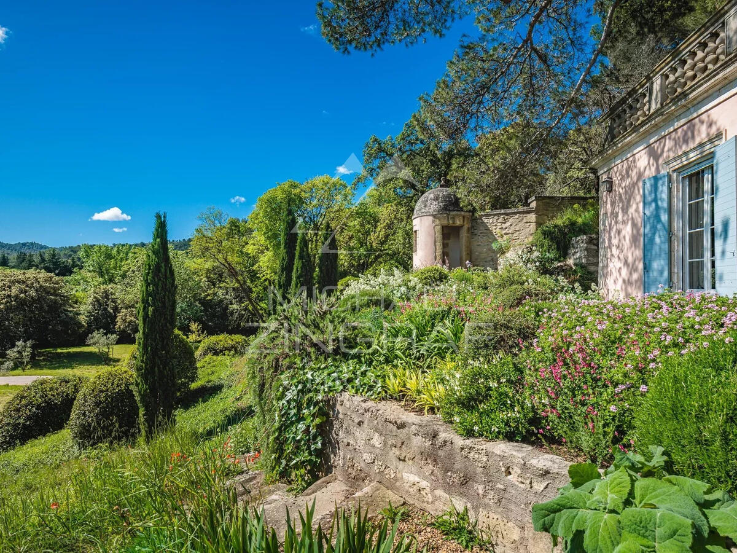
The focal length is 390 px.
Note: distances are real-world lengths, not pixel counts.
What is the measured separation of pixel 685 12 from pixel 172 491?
16883 millimetres

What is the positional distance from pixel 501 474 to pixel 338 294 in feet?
11.3

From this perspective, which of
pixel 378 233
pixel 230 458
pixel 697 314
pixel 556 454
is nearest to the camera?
pixel 556 454

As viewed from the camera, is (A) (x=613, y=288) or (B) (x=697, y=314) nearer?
(B) (x=697, y=314)

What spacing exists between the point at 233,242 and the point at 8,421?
1618 cm

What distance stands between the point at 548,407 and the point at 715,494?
1.23 metres

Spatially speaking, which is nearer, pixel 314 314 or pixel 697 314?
pixel 697 314

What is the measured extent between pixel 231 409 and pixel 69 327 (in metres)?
18.9

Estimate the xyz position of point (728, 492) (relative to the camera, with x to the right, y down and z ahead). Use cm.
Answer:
(161, 97, 173)

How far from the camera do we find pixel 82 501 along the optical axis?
281cm

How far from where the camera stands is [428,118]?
7.23 meters

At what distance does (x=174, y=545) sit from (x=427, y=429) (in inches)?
72.0

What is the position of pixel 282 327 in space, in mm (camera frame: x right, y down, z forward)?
(-1041, 619, 4664)

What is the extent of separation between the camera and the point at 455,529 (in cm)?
271

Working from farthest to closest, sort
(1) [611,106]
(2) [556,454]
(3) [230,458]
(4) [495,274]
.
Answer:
(4) [495,274] > (1) [611,106] > (3) [230,458] > (2) [556,454]

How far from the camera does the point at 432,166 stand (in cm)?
2194

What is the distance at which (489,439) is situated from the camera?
2.77 m

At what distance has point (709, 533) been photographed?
1.45 meters

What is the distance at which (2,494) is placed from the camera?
10.2 ft

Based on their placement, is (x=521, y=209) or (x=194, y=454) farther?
(x=521, y=209)

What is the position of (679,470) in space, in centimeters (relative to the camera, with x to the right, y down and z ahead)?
(147, 92, 183)

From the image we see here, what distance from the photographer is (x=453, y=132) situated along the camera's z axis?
711 centimetres

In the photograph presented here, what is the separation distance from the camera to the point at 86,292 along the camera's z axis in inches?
1152
